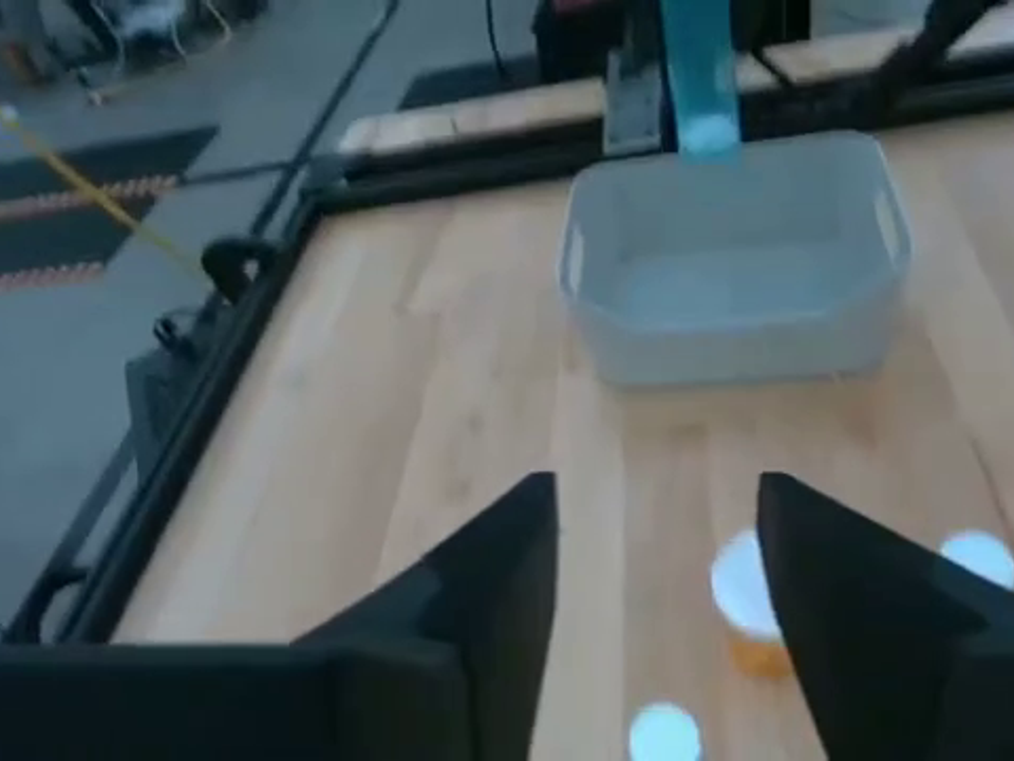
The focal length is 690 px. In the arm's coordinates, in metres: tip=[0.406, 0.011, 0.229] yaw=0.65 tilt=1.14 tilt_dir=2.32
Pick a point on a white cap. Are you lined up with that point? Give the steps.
White cap: at (742, 595)
Going straight down, the gripper lands: below the image
Gap right in the image ≈ 0.014 m
Gap up in the image ≈ 0.068 m
Image right, in the arm's axes = (cos(yaw), sin(yaw)) = (cos(0.65), sin(0.65)) = (0.796, 0.605)
Image up, in the arm's axes = (-sin(yaw), cos(yaw)) = (-0.605, 0.796)
Move = gap right * image right + gap up * image up = 0.014 * (0.796, 0.605) + 0.068 * (-0.605, 0.796) = (-0.030, 0.063) m
New position = tip + move = (0.406, 0.011) + (-0.030, 0.063) = (0.376, 0.074) m
Distance to move = sqrt((-0.030)^2 + 0.063^2) = 0.070 m
Lined up (within 0.02 m)? 0.070 >= 0.02, so no
